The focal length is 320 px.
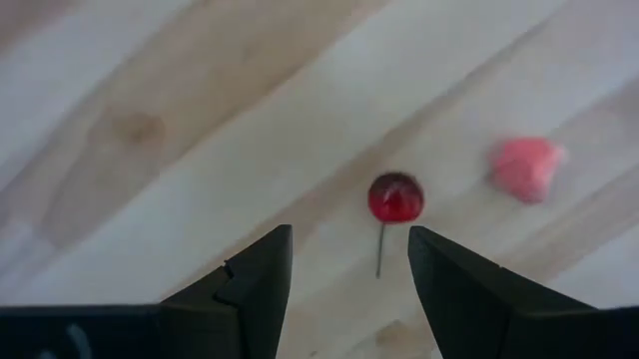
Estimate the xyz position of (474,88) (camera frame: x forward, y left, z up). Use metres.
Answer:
(0.175, -0.083, 0.051)

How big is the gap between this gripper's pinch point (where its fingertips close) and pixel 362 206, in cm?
8.0

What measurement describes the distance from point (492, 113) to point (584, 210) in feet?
0.351

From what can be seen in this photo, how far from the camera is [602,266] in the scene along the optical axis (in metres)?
0.237

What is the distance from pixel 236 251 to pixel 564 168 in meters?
0.209

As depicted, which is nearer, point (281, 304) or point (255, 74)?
point (281, 304)

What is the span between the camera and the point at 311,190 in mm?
180

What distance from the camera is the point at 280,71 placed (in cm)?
15.6

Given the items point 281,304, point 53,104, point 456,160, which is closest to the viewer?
point 281,304

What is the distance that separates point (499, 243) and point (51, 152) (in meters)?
0.262

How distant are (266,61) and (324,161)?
58 mm

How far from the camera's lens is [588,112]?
0.192 meters

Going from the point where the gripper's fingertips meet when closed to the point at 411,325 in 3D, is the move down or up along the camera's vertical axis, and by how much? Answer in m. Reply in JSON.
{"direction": "down", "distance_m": 0.083}

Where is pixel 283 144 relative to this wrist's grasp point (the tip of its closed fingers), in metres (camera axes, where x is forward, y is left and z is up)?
(0.059, 0.031, 0.039)

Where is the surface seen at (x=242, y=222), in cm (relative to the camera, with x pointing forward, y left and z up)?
(18.0, 4.5, -2.3)

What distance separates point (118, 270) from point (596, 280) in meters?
0.327

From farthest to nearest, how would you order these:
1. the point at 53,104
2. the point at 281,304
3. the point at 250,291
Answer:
the point at 53,104 → the point at 281,304 → the point at 250,291

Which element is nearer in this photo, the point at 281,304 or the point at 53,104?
the point at 281,304

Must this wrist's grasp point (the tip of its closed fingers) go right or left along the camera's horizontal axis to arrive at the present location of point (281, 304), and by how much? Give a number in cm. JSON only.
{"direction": "left", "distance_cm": 2.1}

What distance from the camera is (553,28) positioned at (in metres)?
0.170

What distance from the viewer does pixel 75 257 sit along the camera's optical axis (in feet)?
0.564

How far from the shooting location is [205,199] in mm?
173

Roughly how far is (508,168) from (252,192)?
15.3cm

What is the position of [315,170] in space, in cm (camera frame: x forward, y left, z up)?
(17.6, 0.4, 0.7)

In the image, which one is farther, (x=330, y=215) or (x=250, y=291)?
(x=330, y=215)

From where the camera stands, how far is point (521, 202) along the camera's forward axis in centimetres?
20.6

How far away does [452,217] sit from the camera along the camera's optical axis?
20.2cm
